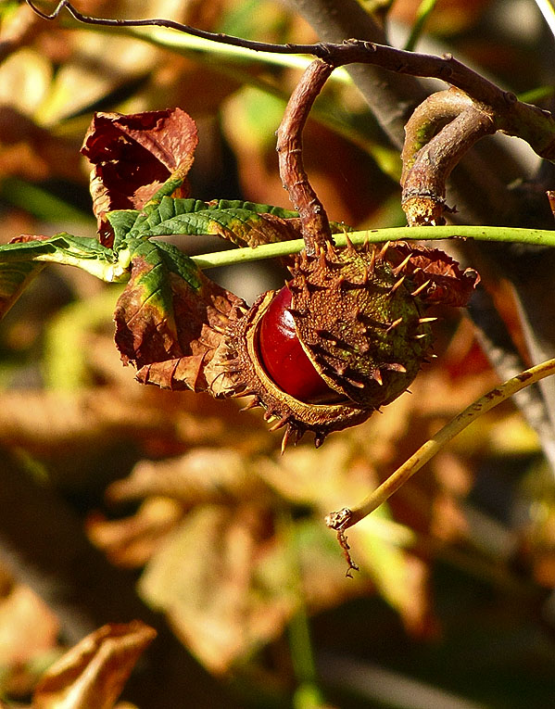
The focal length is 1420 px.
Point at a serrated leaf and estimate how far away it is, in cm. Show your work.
Position in the image: (208, 221)
Opposite edges: (107, 217), (299, 222)
Apparent size = sqrt((299 - 107)^2 + (222 - 217)^2) = 192 px
Physical size: about 5.4 cm
Distance = focal length * physical size / apparent size = 1420 * 5.4 / 192 = 39.9 cm
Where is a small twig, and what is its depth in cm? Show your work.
Position in the image: (296, 161)
Opposite edges: (305, 70), (307, 252)
Apparent size = sqrt((307 - 305)^2 + (252 - 70)^2) = 182 px
Physical size: about 4.6 cm
Distance = focal length * physical size / apparent size = 1420 * 4.6 / 182 = 35.9 cm
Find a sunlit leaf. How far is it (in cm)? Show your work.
Position in the image: (170, 317)
Opposite edges: (158, 243), (182, 387)
Apparent size = sqrt((182 - 158)^2 + (387 - 243)^2) = 146 px
Physical size: about 4.1 cm
Distance = focal length * physical size / apparent size = 1420 * 4.1 / 146 = 39.9 cm
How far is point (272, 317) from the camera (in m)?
0.39
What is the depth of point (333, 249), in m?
0.37
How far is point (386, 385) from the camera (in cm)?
37.6
